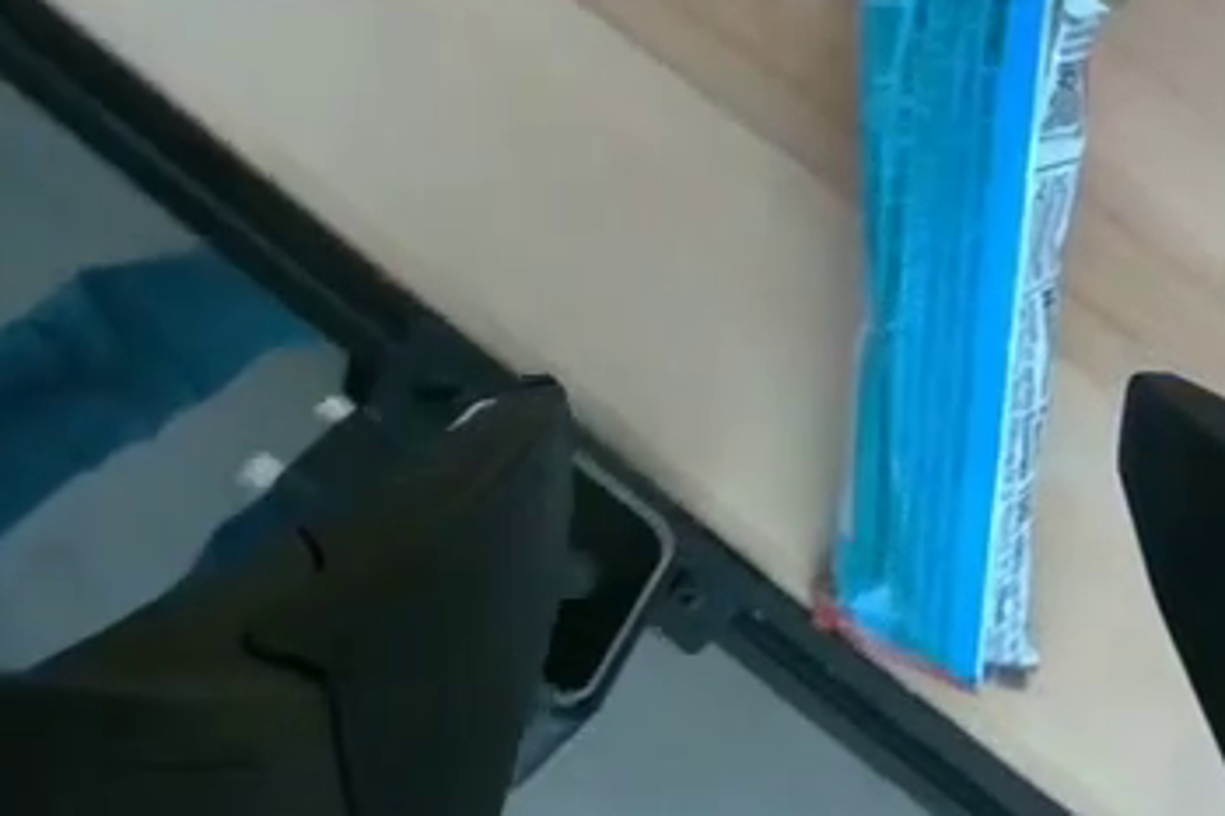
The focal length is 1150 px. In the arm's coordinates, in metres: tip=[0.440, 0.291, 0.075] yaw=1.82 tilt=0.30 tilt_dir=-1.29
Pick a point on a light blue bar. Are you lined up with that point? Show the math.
Light blue bar: pixel (967, 285)
Where the gripper would land: (955, 250)
Offset right in the picture ≈ 0.002 m
Offset up in the picture ≈ -0.005 m
Picture right, in the arm's axes = (cos(yaw), sin(yaw)) = (cos(1.82), sin(1.82)) = (-0.247, 0.969)
Picture up, in the arm's axes = (-sin(yaw), cos(yaw)) = (-0.969, -0.247)
Move = offset right · picture right + offset up · picture up = 0.002 · (-0.247, 0.969) + (-0.005) · (-0.969, -0.247) = (0.004, 0.003) m
New position = tip + move = (0.440, 0.291) + (0.004, 0.003) = (0.444, 0.294) m
Length of the move = √(0.004² + 0.003²) = 0.005 m
Lined up (within 0.02 m)? 0.005 < 0.02, so yes
